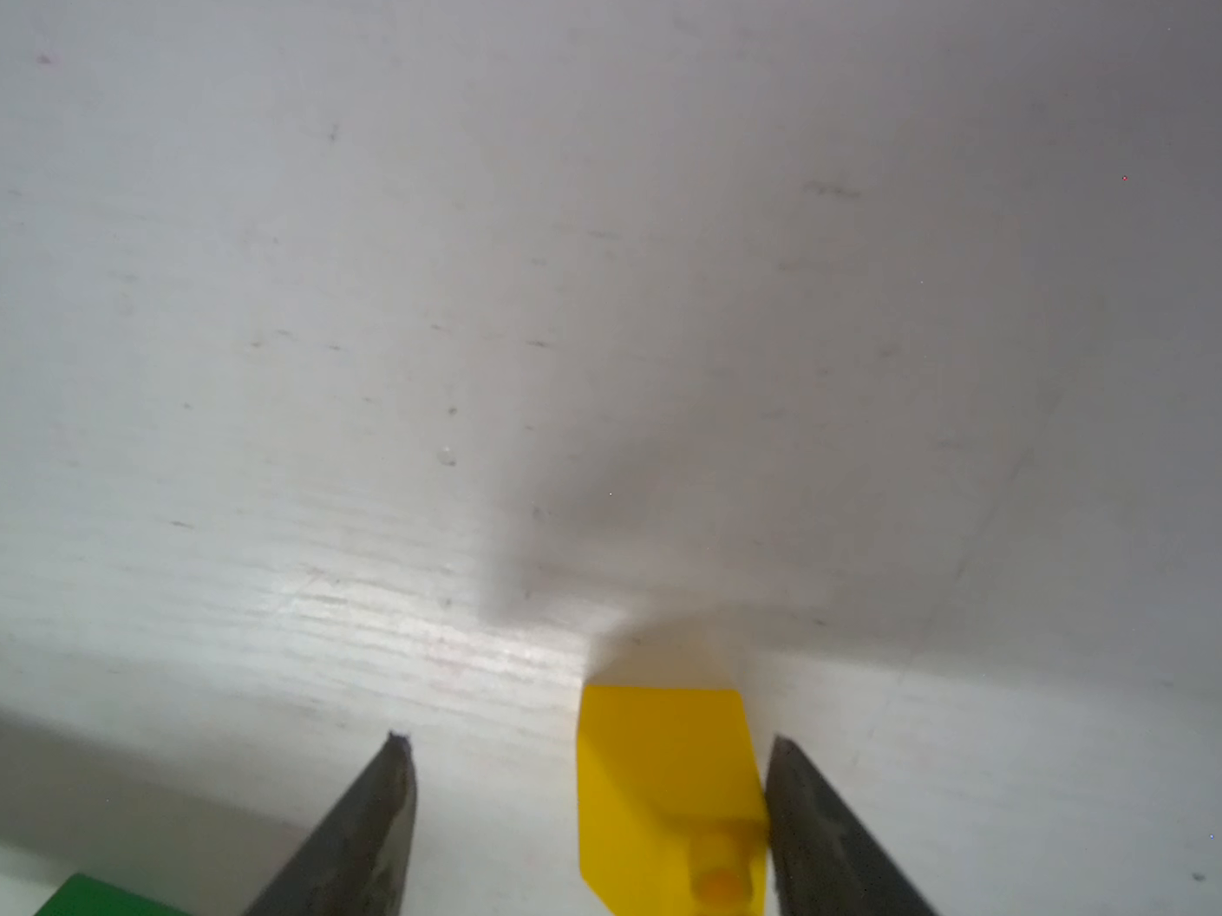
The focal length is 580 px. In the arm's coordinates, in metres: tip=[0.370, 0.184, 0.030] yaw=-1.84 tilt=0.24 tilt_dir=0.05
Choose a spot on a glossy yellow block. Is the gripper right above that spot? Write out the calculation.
Glossy yellow block: at (701, 861)
Spot straight below the gripper: (585, 743)
Gap right in the picture ≈ 0.018 m
Gap up in the picture ≈ 0.000 m
Picture right, in the arm's axes = (cos(yaw), sin(yaw)) = (cos(-1.84), sin(-1.84)) = (-0.266, -0.964)
Picture up, in the arm's axes = (-sin(yaw), cos(yaw)) = (0.964, -0.266)
Move = gap right × picture right + gap up × picture up = 0.018 × (-0.266, -0.964) + 0.000 × (0.964, -0.266) = (-0.005, -0.017) m
Target = tip + move = (0.370, 0.184) + (-0.005, -0.017) = (0.365, 0.167) m
Distance to move = √((-0.005)² + (-0.017)²) = 0.018 m
Lined up (within 0.02 m)? 0.018 < 0.02, so yes
